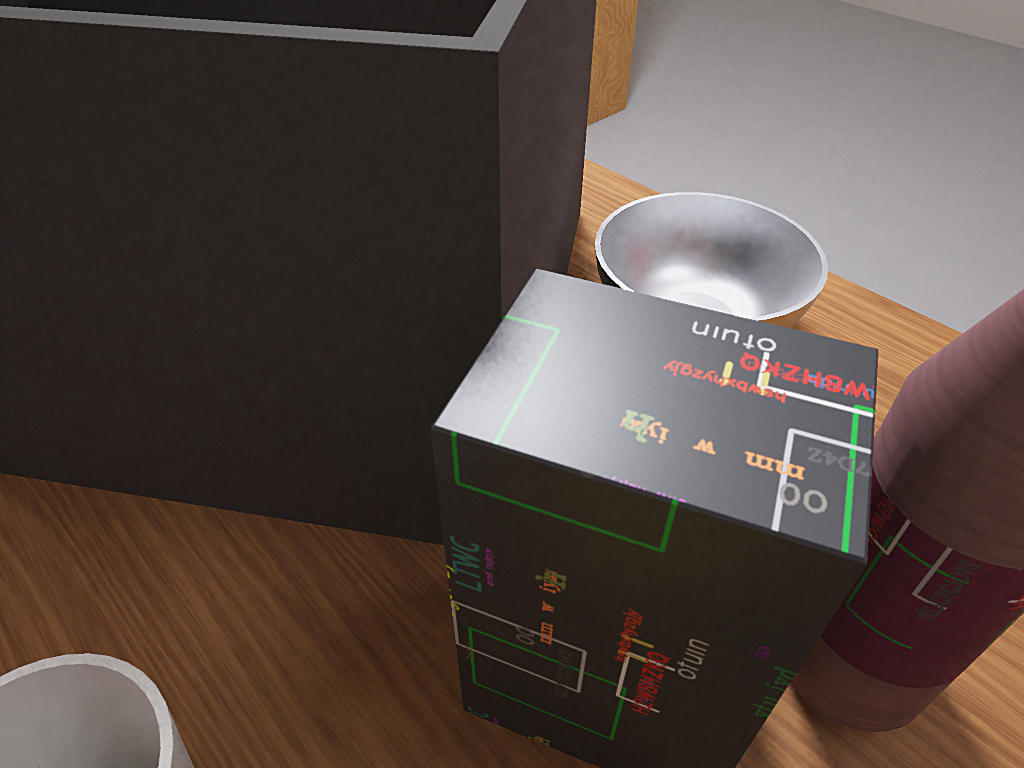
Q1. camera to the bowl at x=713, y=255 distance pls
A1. 46.3cm.

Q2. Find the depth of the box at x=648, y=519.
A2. 15.3cm.

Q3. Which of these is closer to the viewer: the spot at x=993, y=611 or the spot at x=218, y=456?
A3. The spot at x=993, y=611.

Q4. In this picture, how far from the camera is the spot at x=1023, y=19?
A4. 255.0cm.

